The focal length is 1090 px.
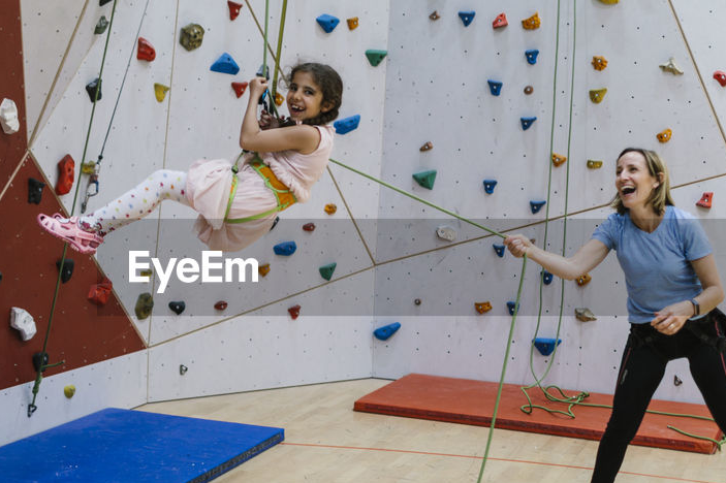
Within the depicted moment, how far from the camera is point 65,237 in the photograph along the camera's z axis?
119 inches

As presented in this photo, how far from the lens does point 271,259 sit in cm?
543

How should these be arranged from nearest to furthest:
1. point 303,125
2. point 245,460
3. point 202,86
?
point 303,125 < point 245,460 < point 202,86

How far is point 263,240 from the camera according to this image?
5395 mm

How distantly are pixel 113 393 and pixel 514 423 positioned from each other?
1.81 metres

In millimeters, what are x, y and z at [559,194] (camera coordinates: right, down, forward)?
(997, -239, 5658)

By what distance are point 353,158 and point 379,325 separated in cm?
94

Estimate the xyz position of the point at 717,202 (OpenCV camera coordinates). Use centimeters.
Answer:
(172, -19, 545)

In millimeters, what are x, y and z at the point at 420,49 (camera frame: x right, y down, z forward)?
(302, -1014, 5817)

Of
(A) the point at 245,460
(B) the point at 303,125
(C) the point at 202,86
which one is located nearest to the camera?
(B) the point at 303,125

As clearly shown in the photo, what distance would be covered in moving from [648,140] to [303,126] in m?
2.94

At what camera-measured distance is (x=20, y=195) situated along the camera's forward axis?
4035 mm

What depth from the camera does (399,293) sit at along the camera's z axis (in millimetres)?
5940

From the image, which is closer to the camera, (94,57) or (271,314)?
(94,57)

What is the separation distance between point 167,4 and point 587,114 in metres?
2.21

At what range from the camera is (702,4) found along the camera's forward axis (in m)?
5.45

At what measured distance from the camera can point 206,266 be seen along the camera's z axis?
5.15 meters

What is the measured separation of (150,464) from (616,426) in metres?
1.65

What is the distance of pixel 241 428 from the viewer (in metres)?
4.53

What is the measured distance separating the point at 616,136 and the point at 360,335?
1687 mm

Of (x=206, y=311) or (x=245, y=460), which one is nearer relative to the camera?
(x=245, y=460)

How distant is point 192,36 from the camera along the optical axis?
4.81 m
